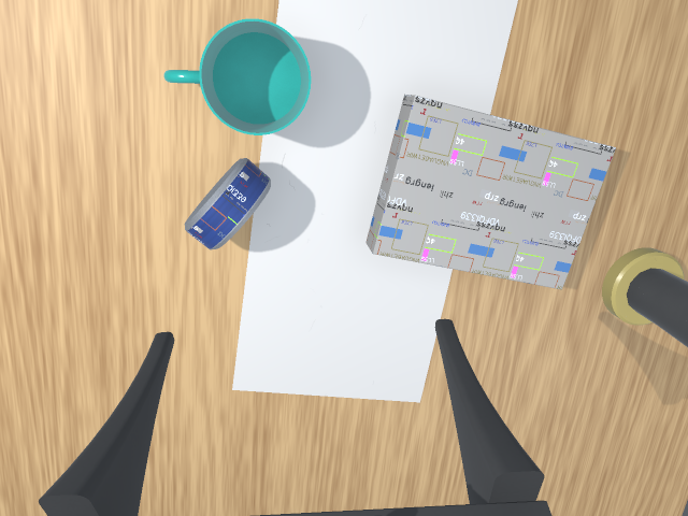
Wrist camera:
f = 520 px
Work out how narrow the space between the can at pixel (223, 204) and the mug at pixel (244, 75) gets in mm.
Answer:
25
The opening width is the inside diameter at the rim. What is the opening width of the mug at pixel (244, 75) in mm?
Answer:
82
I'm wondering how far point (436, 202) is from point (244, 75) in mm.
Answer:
214
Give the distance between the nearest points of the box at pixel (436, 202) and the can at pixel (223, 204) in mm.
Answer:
110
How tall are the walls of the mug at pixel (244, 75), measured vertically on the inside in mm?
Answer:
75
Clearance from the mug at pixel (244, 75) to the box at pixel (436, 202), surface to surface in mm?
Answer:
96
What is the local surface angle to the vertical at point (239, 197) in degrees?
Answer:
64
